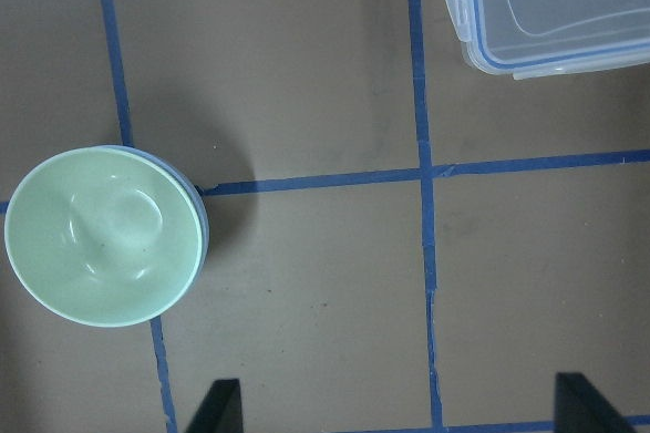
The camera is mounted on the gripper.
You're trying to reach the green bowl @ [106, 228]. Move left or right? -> left
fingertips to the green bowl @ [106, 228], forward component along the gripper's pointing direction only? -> 272 millimeters
